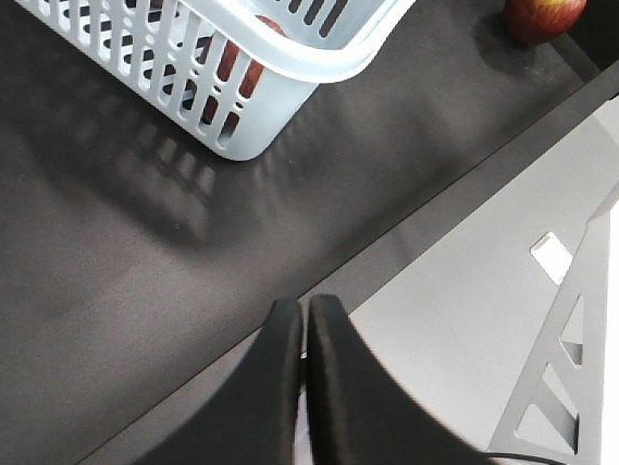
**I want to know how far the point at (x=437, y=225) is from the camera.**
~14.3 inches.

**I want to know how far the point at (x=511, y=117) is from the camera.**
~21.5 inches.

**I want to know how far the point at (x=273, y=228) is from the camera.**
~15.3 inches.

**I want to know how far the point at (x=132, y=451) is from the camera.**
~10.0 inches.

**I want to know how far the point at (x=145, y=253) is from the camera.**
~13.5 inches.

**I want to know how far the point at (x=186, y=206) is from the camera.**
~14.5 inches.

